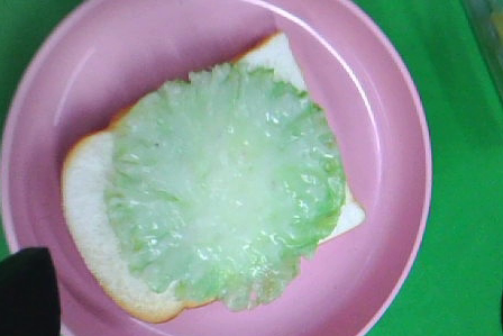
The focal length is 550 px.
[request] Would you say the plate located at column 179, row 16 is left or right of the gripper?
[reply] left
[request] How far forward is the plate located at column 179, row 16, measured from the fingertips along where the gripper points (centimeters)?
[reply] 17.5 cm
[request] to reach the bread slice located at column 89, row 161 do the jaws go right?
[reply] no
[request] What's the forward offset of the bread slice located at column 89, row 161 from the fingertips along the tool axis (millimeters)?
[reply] 129 mm
